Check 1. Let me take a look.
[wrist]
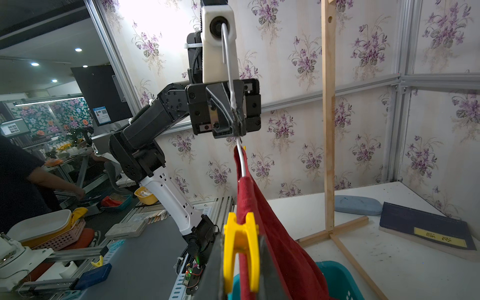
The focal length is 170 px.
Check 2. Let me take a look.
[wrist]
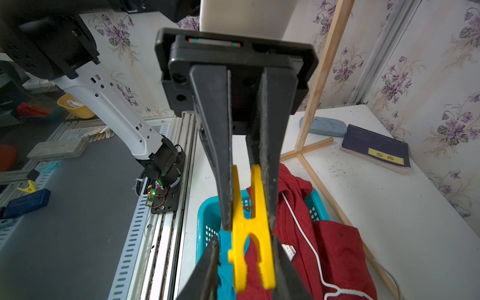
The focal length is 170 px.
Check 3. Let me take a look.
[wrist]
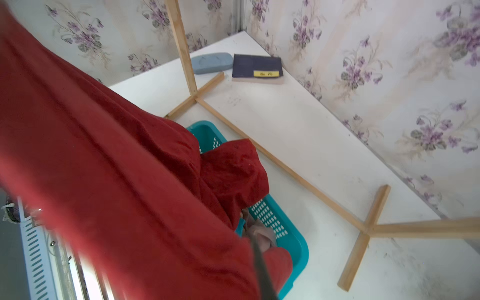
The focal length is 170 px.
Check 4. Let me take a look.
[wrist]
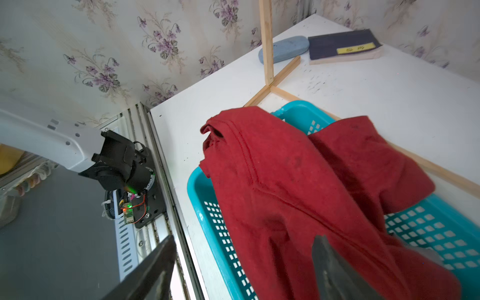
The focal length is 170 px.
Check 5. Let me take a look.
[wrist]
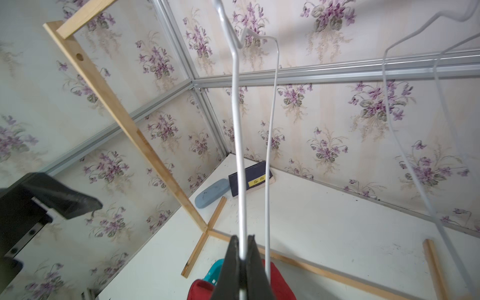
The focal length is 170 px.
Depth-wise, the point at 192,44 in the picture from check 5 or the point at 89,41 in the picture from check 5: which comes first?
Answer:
The point at 89,41 in the picture from check 5
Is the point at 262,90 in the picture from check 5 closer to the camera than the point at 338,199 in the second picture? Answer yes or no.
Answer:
No
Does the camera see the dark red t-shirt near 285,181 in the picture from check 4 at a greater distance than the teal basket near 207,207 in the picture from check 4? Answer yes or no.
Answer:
No
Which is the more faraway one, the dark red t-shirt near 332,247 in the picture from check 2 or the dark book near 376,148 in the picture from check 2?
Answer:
The dark book
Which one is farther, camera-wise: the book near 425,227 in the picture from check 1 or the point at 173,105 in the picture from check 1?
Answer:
The book near 425,227 in the picture from check 1
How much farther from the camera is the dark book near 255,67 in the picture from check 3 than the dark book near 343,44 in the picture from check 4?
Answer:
113mm
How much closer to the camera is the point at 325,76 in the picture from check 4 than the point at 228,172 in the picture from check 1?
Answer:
333mm
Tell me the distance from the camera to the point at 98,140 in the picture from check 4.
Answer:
299mm
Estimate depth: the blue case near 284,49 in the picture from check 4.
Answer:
536mm
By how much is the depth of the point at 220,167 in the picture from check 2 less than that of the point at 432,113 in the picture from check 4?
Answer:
279mm
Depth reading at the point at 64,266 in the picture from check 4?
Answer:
362mm
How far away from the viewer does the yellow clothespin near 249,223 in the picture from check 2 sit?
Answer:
85mm
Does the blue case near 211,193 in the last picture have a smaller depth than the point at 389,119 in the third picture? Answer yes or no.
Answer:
No
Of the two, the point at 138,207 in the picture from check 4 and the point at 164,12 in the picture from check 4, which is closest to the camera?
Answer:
The point at 138,207 in the picture from check 4
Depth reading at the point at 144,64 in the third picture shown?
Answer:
659mm
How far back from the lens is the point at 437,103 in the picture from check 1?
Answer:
524mm
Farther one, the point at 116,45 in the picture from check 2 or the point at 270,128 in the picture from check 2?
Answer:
The point at 116,45 in the picture from check 2
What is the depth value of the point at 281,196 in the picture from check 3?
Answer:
443mm
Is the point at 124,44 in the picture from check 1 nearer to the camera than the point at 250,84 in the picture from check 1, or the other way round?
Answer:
The point at 250,84 in the picture from check 1
